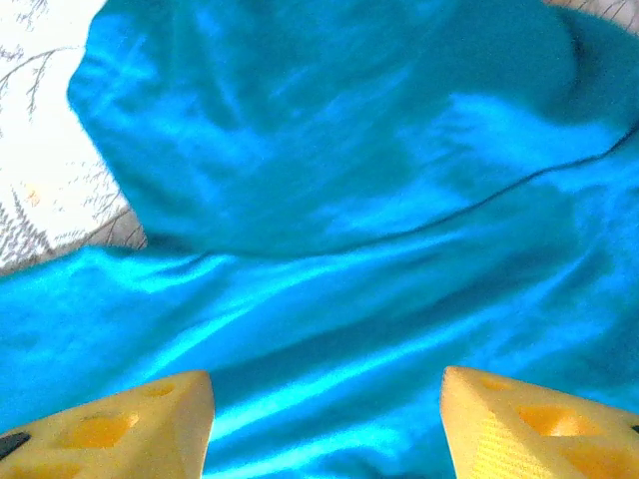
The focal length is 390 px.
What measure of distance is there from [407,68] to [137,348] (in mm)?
186

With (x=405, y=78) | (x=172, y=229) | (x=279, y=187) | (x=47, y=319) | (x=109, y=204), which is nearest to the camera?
(x=405, y=78)

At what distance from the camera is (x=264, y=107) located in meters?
0.15

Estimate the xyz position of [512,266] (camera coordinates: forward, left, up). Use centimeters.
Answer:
(13.4, -6.6, -1.0)

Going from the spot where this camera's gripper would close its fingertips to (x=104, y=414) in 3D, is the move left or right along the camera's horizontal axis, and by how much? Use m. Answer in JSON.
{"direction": "left", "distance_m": 0.041}

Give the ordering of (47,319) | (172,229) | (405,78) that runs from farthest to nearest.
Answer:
(47,319), (172,229), (405,78)

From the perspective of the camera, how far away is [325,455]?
6.85 inches

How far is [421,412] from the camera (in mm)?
153

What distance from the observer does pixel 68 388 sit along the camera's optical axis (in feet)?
0.78

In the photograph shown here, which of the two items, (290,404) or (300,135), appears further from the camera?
(290,404)

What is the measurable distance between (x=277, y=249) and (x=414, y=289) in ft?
0.19

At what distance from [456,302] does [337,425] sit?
3.01 inches

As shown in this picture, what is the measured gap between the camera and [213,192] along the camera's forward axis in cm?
16.9

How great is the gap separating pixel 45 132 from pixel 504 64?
220 mm

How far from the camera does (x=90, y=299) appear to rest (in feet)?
0.71

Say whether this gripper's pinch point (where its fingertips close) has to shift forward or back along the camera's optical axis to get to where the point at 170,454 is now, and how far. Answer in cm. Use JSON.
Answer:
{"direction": "back", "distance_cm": 2.3}

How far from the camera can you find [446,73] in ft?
0.41

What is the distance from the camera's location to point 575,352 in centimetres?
13.2

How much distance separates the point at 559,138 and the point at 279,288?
0.12m

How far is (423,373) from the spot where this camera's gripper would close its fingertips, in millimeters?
70

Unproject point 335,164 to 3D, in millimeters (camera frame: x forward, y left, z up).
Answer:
(148, -5, 28)

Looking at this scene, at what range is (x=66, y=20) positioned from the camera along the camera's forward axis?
0.18 metres

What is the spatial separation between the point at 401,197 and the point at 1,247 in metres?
0.25

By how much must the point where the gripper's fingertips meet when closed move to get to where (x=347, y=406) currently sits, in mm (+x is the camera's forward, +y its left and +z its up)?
(73, -10, -36)

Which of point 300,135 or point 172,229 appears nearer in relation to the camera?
point 300,135

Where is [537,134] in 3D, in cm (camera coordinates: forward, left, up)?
(11.6, -6.5, 3.2)

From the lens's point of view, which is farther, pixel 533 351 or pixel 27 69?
pixel 27 69
